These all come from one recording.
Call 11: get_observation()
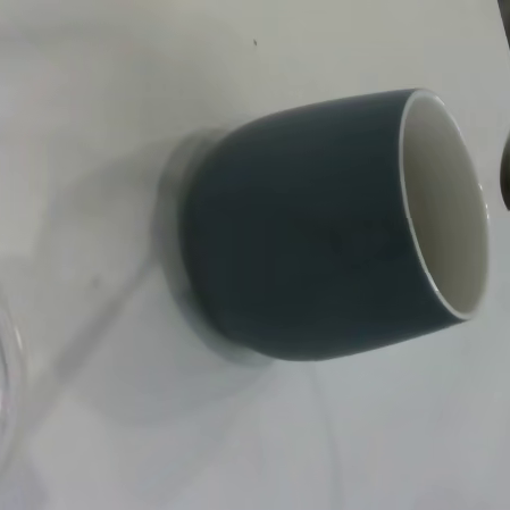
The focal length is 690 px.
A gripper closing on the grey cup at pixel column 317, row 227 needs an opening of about 4 inches.
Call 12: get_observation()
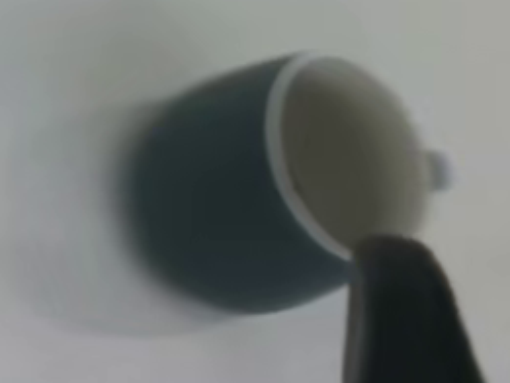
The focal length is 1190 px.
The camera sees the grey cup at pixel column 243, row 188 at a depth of 16 inches.
